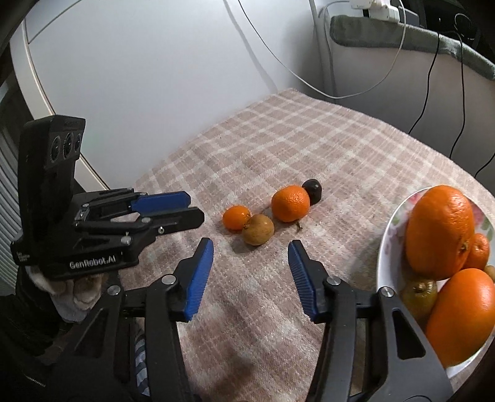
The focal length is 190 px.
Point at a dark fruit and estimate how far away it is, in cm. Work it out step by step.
Position in the image: (312, 191)
Edge pixels: (308, 179), (318, 202)
Apparent span = sqrt((318 - 308)^2 + (202 - 179)^2) = 25 px
Actual span: about 2.5 cm
Distance = focal length * actual span / apparent span = 190 * 2.5 / 25 = 19.0 cm
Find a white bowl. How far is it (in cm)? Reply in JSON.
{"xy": [385, 257], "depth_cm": 10.5}
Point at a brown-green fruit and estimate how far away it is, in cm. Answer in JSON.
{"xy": [258, 229], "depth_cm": 16.2}
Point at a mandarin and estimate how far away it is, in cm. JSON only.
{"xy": [290, 203], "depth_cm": 16.5}
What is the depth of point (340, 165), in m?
0.214
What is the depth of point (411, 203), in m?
0.121
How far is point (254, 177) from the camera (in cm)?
23.5
